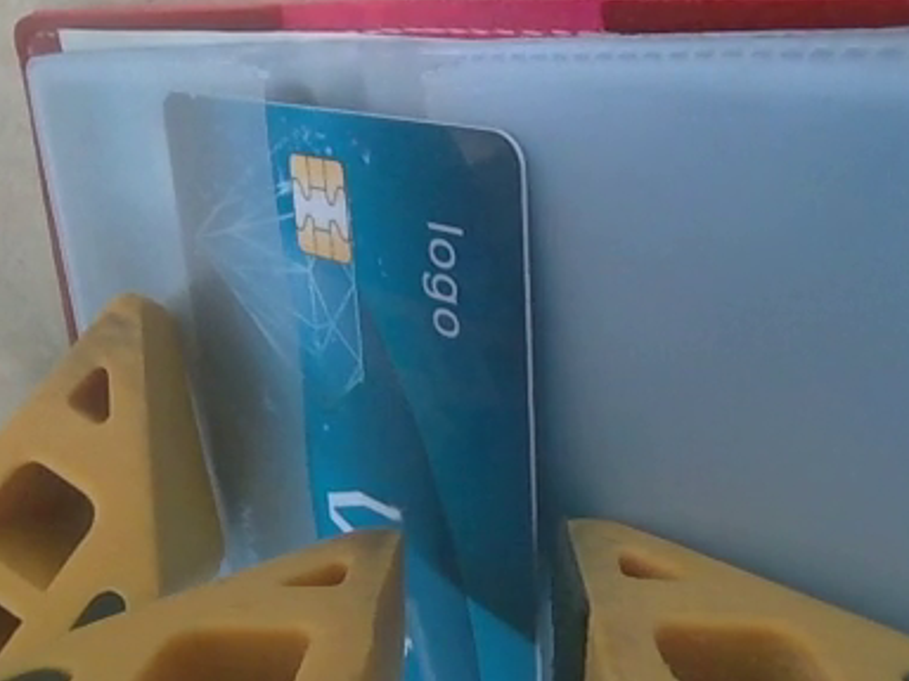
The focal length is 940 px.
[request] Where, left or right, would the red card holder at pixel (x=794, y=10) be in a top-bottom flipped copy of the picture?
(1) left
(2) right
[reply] 2
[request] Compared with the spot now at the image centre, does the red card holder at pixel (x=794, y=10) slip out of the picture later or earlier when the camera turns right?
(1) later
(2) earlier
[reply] 1
